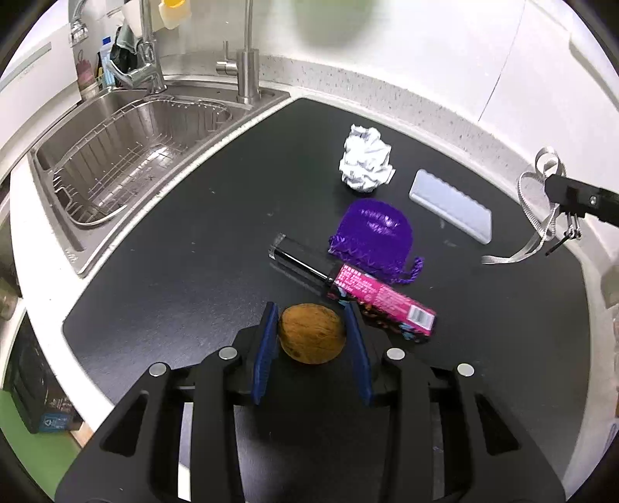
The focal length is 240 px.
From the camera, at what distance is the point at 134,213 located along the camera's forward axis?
186mm

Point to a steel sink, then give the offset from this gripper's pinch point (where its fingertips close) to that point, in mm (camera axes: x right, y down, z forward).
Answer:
(128, 151), offset (-403, -256, 254)

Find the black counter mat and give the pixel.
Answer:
(201, 240)

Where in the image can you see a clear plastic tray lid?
[450, 206]

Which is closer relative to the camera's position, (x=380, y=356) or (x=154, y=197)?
(x=380, y=356)

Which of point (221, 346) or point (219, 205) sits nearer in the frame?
point (221, 346)

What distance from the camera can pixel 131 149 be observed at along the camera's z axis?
39.0 centimetres

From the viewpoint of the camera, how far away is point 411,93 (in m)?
0.295

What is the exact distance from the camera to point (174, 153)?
1.421ft

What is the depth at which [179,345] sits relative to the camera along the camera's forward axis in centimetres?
13.4

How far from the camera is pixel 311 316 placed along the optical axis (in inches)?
4.49

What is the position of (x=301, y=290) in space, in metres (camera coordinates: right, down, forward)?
(-0.005, 0.028, 0.166)

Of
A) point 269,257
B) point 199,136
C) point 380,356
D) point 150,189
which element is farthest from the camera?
point 199,136

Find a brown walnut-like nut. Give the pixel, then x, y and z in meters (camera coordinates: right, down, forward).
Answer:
(311, 339), at (0.002, 0.043, 0.110)

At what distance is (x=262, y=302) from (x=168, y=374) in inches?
3.81

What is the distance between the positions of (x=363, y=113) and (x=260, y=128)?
0.174 metres

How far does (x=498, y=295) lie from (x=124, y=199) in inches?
24.99

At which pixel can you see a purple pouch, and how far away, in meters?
[372,234], 0.192 meters

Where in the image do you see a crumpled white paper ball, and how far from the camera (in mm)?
(365, 165), 193 mm

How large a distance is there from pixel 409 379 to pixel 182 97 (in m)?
0.525

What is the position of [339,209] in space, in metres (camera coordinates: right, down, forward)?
(0.027, -0.036, 0.210)

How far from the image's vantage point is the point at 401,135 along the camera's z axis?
1.013ft

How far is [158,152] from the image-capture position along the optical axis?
434 mm
